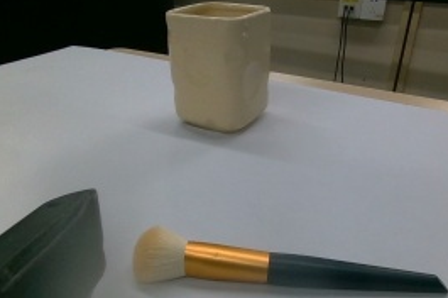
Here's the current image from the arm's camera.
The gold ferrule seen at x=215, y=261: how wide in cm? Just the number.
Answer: 1.9
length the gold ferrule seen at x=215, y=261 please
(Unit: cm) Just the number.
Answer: 4.6
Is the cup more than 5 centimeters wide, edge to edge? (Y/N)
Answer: Y.
